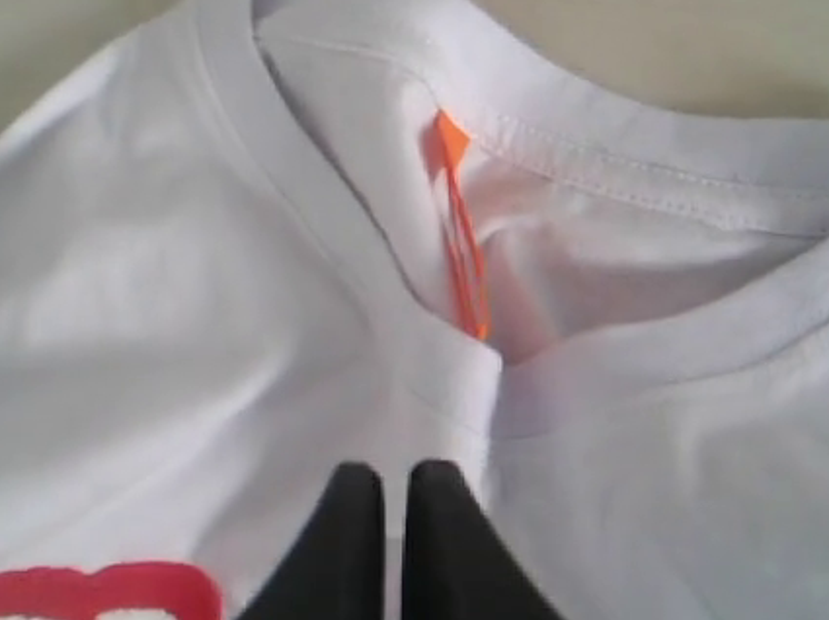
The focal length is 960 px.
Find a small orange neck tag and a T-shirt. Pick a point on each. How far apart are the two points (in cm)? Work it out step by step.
Small orange neck tag: at (465, 252), depth ≈ 22.4 cm
T-shirt: at (724, 398), depth ≈ 20.8 cm
Gap in the image plane ≈ 6.4 cm
Depth gap = 22.4 - 20.8 = 1.6 cm
Total distance = √(gap in the image plane² + depth gap²) = √(6.4² + 1.6²) = 6.6 cm
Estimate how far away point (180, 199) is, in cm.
24.6
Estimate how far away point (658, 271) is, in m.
0.214
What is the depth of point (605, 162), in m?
0.218
